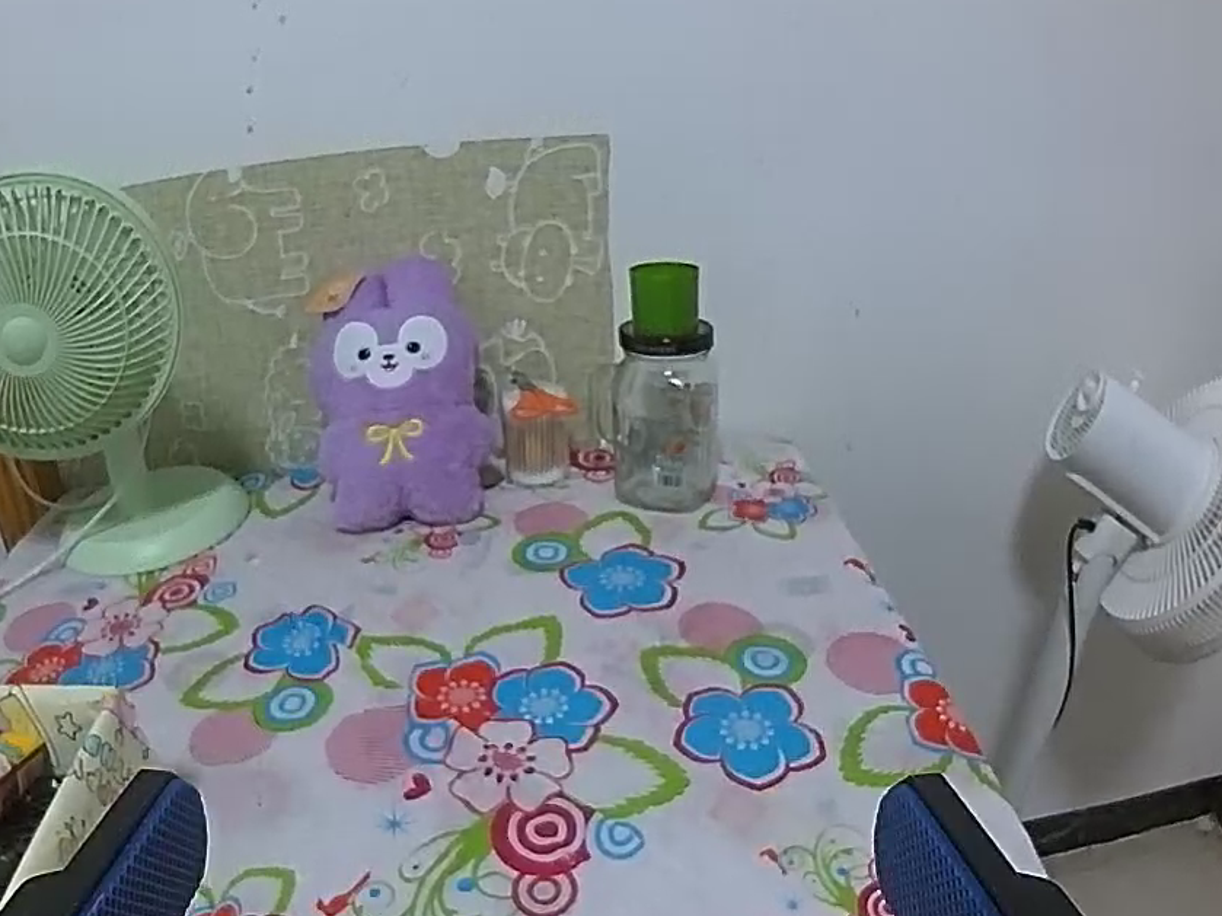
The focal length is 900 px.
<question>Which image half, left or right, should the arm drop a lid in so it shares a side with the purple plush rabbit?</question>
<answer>Left.</answer>
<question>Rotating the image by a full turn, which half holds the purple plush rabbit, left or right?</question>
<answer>Left.</answer>
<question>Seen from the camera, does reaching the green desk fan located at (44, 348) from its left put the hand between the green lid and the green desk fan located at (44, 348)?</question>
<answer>No.</answer>
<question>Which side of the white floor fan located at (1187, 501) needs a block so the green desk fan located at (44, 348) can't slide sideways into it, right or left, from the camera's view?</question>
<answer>Left.</answer>
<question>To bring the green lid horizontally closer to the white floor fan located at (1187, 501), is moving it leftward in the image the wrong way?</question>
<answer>Yes.</answer>
